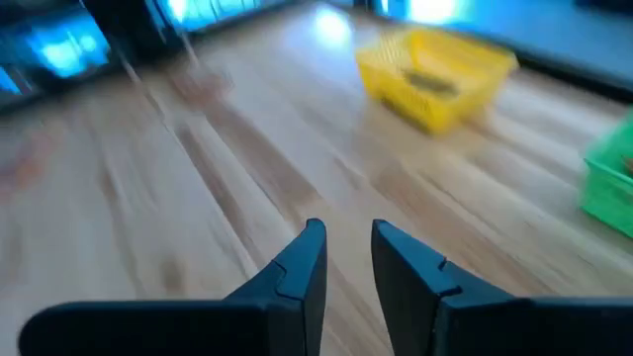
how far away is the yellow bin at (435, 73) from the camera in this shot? about 0.427 meters
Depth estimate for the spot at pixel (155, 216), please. about 0.333 meters
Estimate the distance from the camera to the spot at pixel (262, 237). about 0.296 meters
